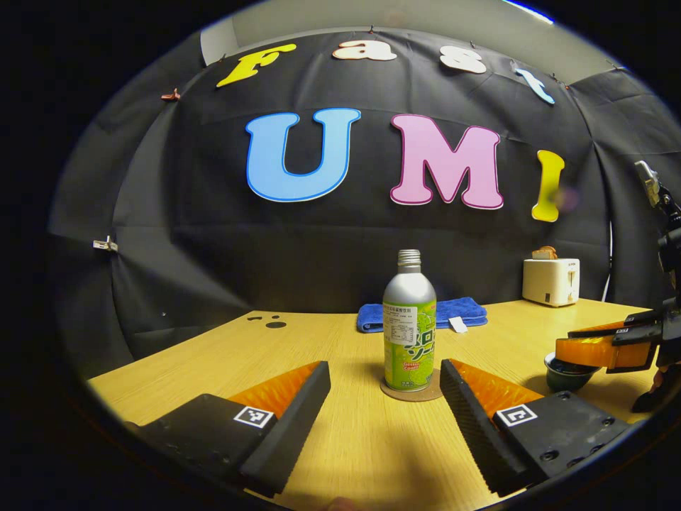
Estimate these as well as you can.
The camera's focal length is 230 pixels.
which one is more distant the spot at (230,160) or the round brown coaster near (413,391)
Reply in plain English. Comparing how far the spot at (230,160) and the round brown coaster near (413,391) are from the camera, the farther is the spot at (230,160).
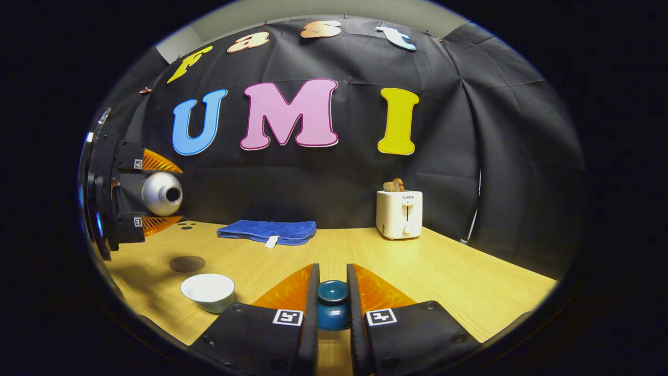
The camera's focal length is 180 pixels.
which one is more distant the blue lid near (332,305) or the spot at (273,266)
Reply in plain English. Comparing how far the blue lid near (332,305) and the spot at (273,266) are from the camera, the farther is the spot at (273,266).
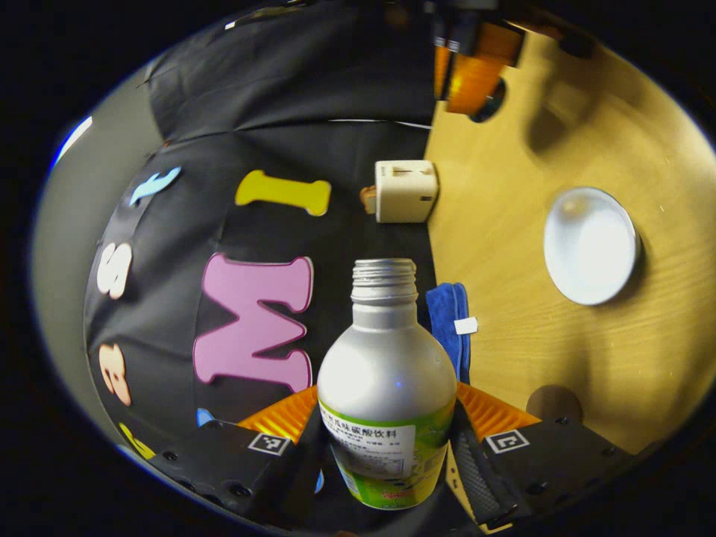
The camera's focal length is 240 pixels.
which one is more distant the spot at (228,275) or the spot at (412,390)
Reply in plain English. Comparing how far the spot at (228,275) and the spot at (412,390) are from the camera, the farther is the spot at (228,275).
